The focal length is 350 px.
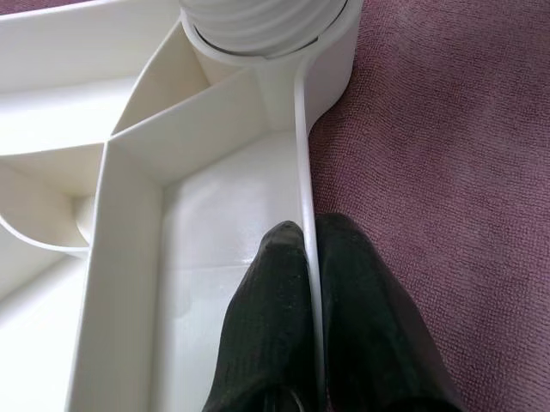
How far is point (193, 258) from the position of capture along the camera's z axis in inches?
5.39

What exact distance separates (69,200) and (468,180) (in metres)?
0.170

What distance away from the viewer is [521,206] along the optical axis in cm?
11.9

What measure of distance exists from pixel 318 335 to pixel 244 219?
7.6 cm

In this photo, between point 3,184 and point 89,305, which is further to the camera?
point 3,184

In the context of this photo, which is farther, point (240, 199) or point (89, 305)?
point (240, 199)

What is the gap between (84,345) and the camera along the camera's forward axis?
0.335 ft

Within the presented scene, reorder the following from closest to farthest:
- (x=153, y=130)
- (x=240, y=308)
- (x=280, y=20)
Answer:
(x=240, y=308) < (x=280, y=20) < (x=153, y=130)

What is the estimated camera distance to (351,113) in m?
0.143

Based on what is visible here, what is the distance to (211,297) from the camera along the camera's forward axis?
0.426 feet

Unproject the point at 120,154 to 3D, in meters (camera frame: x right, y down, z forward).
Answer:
(-0.059, -0.019, 0.131)

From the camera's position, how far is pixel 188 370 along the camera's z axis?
0.404 ft

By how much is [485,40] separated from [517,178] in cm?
6.3

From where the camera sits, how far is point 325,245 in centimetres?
7.4

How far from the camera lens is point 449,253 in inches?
4.65

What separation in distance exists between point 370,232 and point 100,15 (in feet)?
0.490

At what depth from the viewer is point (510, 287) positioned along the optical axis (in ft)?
0.364

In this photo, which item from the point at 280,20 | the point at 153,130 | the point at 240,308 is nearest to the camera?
the point at 240,308

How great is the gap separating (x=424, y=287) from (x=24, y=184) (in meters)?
0.163

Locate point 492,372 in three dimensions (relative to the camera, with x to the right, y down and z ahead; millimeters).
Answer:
(64, 50, 104)

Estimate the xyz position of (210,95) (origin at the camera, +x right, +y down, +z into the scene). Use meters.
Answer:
(-0.023, -0.038, 0.119)

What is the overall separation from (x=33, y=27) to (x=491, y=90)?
0.672 ft

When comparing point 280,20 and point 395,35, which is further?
point 395,35
